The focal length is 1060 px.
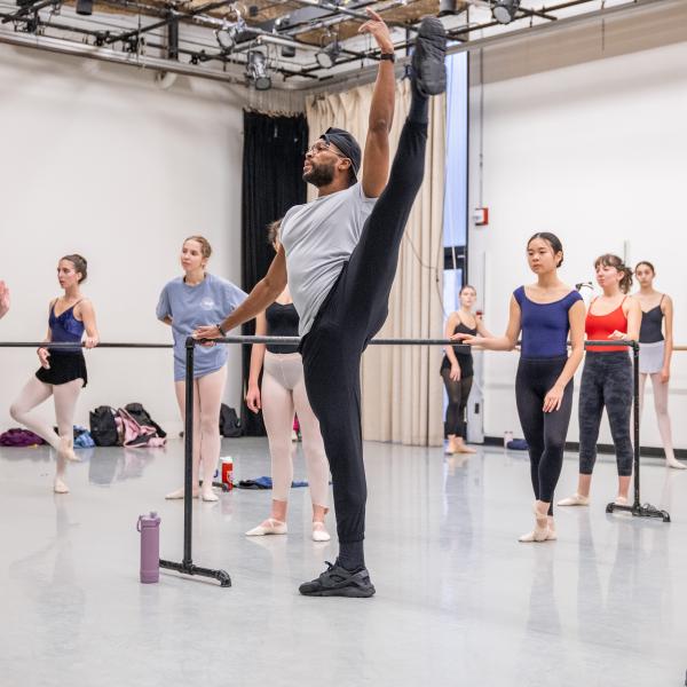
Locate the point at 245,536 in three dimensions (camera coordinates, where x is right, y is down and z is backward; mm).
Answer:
(-453, 892, -4914)

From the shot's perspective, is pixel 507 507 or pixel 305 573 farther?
pixel 507 507

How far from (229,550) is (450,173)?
6.65 metres

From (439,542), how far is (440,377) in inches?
216

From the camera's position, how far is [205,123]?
1116 cm

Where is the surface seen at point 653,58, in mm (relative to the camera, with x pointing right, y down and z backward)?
(2616, -2403, -8977)

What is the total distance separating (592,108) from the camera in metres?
9.41

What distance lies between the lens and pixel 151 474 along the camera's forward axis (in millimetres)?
7469

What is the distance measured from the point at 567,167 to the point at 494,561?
5977 millimetres

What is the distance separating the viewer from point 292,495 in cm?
633

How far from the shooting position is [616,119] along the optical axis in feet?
30.3

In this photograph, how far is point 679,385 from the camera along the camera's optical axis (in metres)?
8.77

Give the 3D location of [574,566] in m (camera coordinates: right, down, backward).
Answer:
(0.93, 0.90, -4.28)

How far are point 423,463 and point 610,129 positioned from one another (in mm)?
3399

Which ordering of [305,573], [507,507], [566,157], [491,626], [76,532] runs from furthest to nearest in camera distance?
[566,157] → [507,507] → [76,532] → [305,573] → [491,626]

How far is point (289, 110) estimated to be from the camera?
1163 centimetres

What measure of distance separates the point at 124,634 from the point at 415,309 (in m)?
7.42

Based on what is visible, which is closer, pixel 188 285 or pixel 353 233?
pixel 353 233

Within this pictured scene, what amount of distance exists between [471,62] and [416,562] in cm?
711

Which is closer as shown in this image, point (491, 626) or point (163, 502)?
point (491, 626)

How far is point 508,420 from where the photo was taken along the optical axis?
33.0ft

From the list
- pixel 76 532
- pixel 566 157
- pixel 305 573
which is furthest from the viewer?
pixel 566 157

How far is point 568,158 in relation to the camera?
960cm
